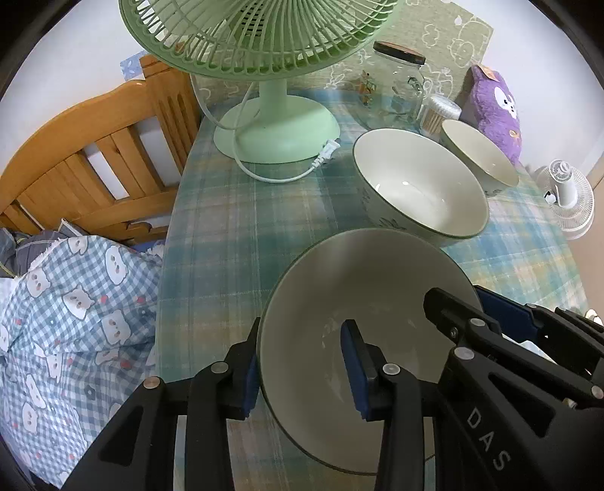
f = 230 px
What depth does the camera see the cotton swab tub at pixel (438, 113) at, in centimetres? 25.8 cm
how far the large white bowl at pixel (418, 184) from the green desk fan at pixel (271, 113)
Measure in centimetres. 19.4 cm
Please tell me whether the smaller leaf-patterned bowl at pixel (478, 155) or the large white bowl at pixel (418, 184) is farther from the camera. The smaller leaf-patterned bowl
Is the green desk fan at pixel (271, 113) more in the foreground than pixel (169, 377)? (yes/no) No
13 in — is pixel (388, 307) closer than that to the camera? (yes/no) Yes
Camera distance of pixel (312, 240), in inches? 8.0 in
